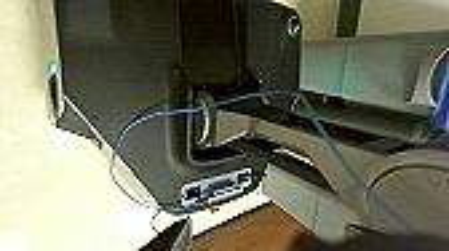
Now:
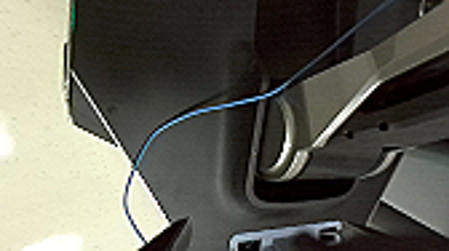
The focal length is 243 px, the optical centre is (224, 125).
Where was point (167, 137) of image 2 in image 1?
[134, 131]
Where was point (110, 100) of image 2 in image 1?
[93, 111]
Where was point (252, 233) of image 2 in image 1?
[193, 182]
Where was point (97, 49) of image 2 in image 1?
[80, 80]
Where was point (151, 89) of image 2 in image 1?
[118, 102]
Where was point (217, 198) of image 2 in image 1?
[169, 164]
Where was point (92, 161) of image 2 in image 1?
[59, 154]
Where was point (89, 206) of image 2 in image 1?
[62, 190]
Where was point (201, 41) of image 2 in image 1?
[147, 67]
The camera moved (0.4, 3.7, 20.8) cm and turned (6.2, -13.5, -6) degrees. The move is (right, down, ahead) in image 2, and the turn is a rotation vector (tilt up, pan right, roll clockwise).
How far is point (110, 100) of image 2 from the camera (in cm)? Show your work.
Match in image 1: (93, 111)
Lens distortion: small
Without the rotation = (93, 111) rotated by (-6.2, 13.5, 6) degrees = (160, 128)
Shift in x = 160 - 110 = 50 px
Pixels from centre = 160 - 224 = -64 px
Depth = (focal length * move right - pixels from centre * move ahead) / shift = (243 * 0.4 - (-64) * 20.8) / 50 = (97.2 - (-1331.2)) / 50 = 1428.4 / 50 = 28.6 cm
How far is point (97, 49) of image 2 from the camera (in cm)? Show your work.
Match in image 1: (80, 80)
Lens distortion: small
Without the rotation = (80, 80) rotated by (-6.2, 13.5, 6) degrees = (154, 100)
Shift in x = 154 - 97 = 57 px
Pixels from centre = 154 - 224 = -70 px
Depth = (focal length * move right - pixels from centre * move ahead) / shift = (243 * 0.4 - (-70) * 20.8) / 57 = (97.2 - (-1456)) / 57 = 1553.2 / 57 = 27.2 cm
